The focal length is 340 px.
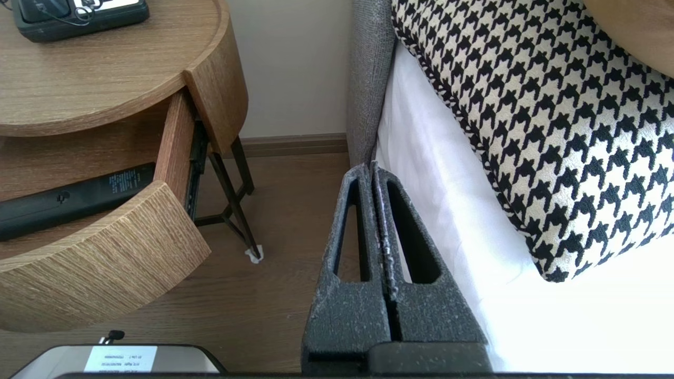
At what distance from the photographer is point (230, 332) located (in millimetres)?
891

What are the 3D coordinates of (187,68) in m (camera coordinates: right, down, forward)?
(-0.190, -0.154, 0.428)

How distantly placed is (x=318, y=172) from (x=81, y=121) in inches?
34.66

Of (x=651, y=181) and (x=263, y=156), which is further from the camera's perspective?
(x=263, y=156)

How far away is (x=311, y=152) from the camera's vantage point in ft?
4.146

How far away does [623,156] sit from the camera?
0.236 metres

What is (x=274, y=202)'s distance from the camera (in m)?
1.146

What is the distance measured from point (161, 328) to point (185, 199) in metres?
0.659

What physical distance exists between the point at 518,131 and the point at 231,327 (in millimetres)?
865

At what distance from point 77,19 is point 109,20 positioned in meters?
0.037

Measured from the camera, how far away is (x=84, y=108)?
14.88 inches

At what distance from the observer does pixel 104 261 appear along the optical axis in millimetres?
304

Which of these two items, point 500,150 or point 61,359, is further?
point 61,359

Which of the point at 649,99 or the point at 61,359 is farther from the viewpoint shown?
the point at 61,359

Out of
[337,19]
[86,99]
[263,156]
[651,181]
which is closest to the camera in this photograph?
[651,181]

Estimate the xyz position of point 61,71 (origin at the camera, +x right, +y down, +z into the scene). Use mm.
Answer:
(-338, -145, 412)

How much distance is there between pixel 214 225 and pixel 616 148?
103.5 centimetres

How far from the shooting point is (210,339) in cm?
88.0

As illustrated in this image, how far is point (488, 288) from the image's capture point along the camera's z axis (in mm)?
277

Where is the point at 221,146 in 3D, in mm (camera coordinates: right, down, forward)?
(-189, -71, 555)

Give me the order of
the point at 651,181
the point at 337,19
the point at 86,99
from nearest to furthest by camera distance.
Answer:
the point at 651,181, the point at 86,99, the point at 337,19

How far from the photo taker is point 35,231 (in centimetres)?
44.0

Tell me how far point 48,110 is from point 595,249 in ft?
1.769
